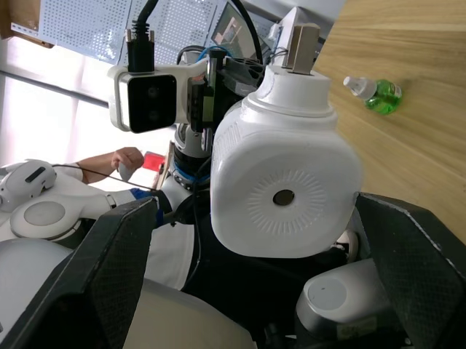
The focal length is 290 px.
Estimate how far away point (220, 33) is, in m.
1.200
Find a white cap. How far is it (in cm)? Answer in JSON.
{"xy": [362, 87], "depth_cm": 37.6}
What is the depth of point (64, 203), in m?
0.328
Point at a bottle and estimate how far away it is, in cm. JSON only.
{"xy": [381, 94], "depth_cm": 38.4}
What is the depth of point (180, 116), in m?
0.227
